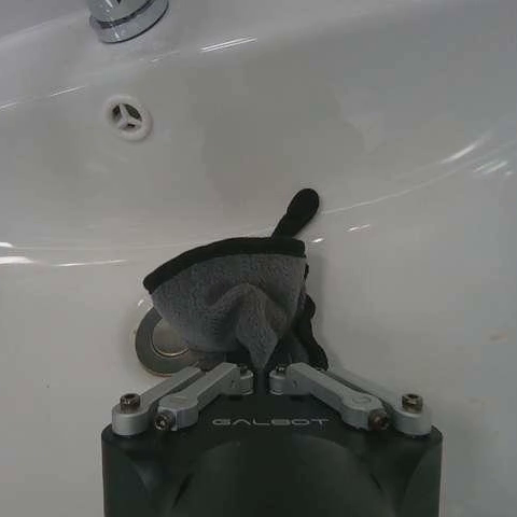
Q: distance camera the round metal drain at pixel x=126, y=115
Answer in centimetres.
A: Looks like 24.6 centimetres.
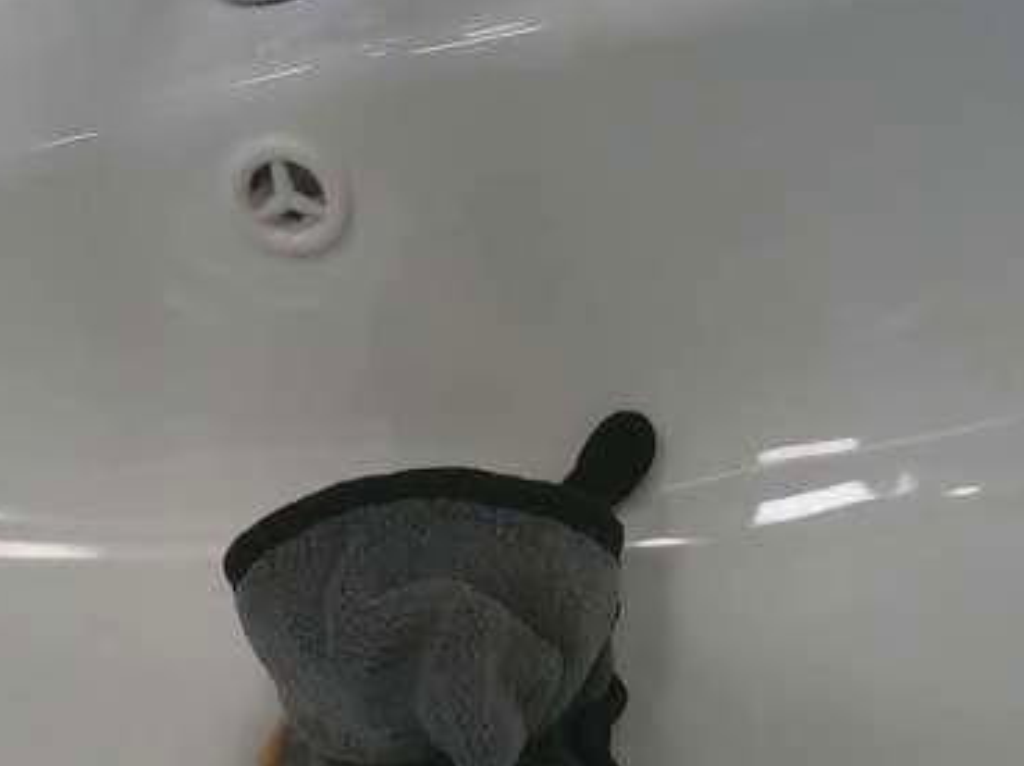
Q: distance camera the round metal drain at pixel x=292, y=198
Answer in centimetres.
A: Looks like 24.8 centimetres.
